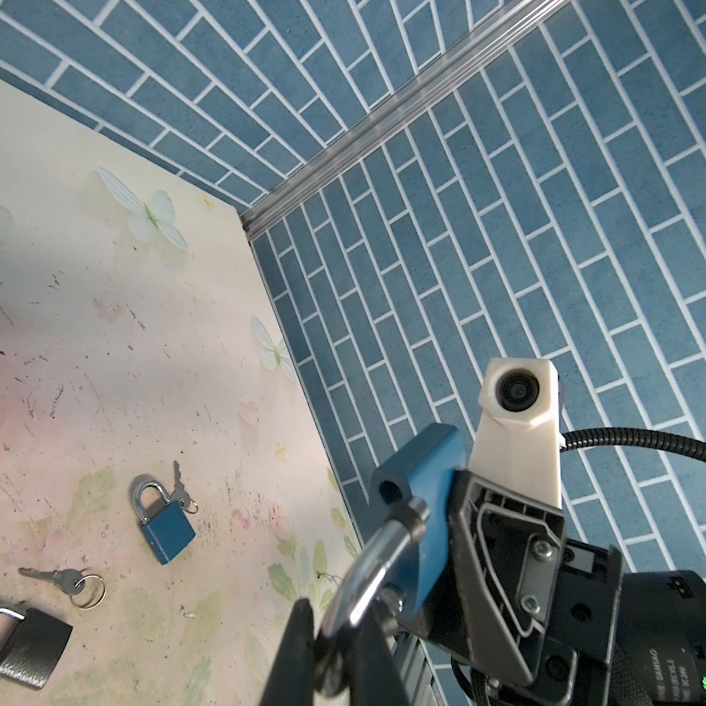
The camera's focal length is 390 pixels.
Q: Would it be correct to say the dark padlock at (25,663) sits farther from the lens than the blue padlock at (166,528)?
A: No.
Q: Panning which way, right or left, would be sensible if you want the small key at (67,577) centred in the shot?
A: Left.
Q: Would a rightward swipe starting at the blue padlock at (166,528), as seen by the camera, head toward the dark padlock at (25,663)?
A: No.
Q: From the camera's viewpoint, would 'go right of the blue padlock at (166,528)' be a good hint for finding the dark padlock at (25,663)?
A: No.
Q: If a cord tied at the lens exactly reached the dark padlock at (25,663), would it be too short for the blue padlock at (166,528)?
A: Yes.
